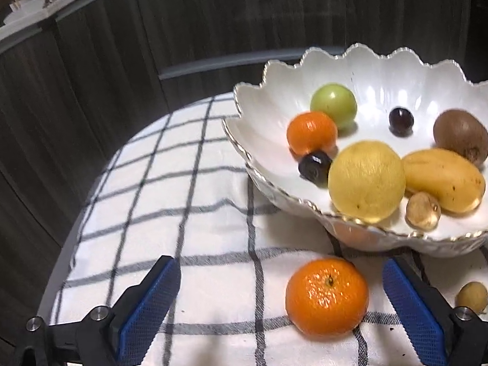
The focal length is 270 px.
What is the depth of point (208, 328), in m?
0.15
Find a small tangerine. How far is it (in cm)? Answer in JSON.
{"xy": [311, 133], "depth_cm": 22.7}
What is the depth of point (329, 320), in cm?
12.3
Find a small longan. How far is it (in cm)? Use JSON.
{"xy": [472, 296], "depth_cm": 12.6}
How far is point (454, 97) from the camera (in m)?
0.26
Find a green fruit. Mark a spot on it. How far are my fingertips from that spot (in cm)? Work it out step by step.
Where the fingertips would meet: pixel (280, 254), depth ≈ 13.1 cm
Green fruit: pixel (333, 105), depth ≈ 24.9 cm
Forward = object depth - fingertip depth = 24.9 - 13.1 = 11.8 cm
Right of the fingertips ≈ 5.1 cm
Down from the fingertips ≈ -11.2 cm
Distance = √(forward² + right² + down²) = √(11.8² + 5.1² + (-11.2)²) = 17.0 cm
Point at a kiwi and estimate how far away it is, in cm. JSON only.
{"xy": [462, 135], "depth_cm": 18.8}
